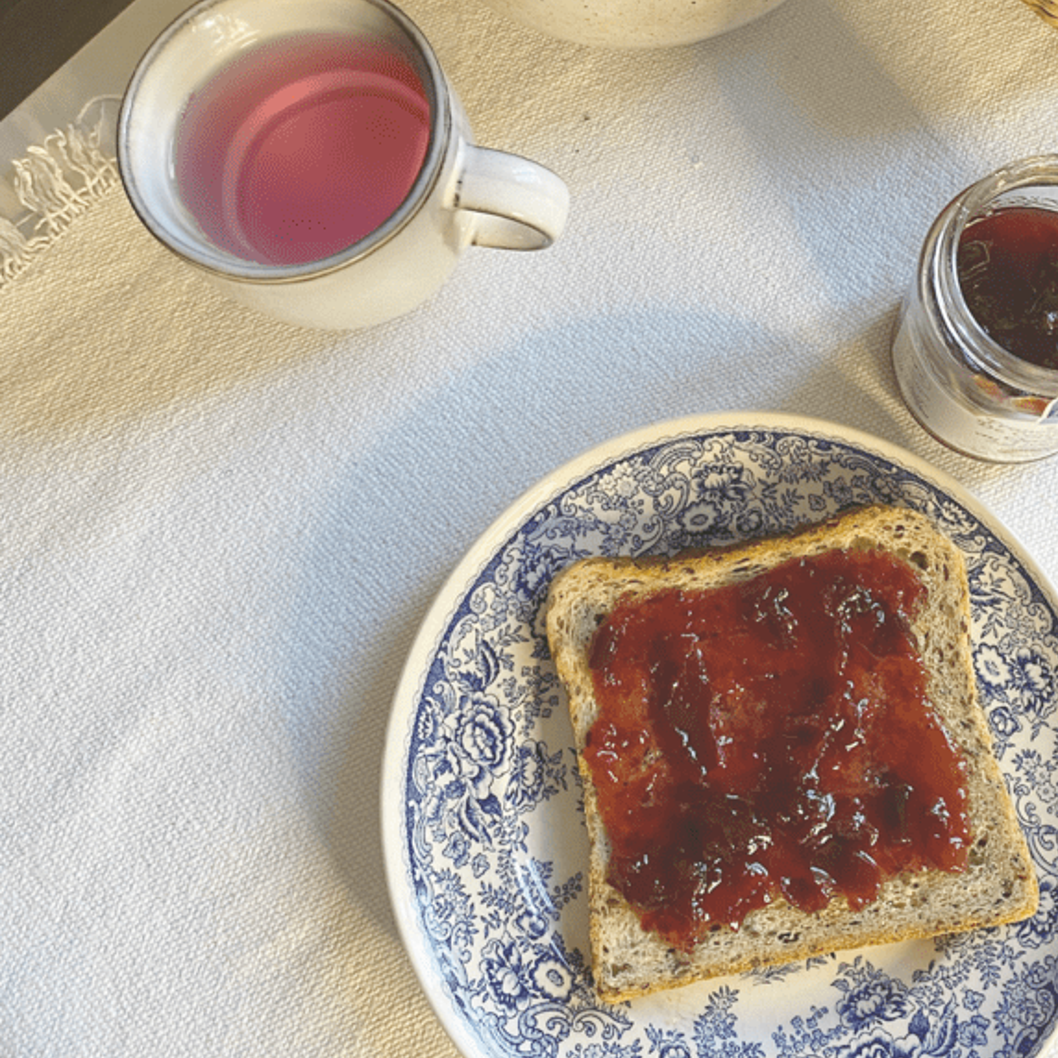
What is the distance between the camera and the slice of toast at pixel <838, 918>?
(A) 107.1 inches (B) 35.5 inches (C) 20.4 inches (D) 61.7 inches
C
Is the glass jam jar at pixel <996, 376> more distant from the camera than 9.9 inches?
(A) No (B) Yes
B
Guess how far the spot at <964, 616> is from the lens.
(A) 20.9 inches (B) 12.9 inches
A
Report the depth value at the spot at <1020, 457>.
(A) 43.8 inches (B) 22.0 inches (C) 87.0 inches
B
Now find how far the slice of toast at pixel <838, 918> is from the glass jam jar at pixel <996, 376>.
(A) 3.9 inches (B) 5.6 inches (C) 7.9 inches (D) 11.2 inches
B
